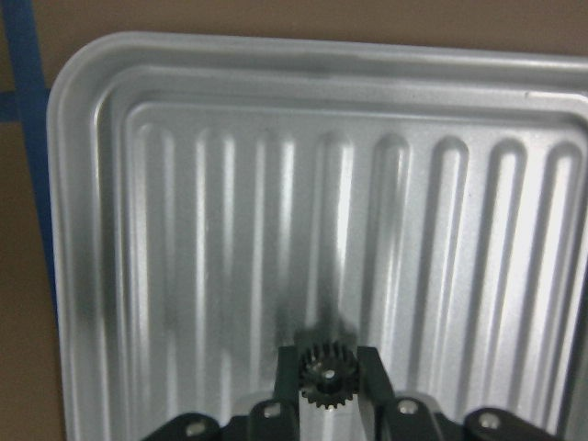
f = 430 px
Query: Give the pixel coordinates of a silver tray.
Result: column 185, row 231
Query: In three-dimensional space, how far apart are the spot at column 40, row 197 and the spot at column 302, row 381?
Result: 10.9 cm
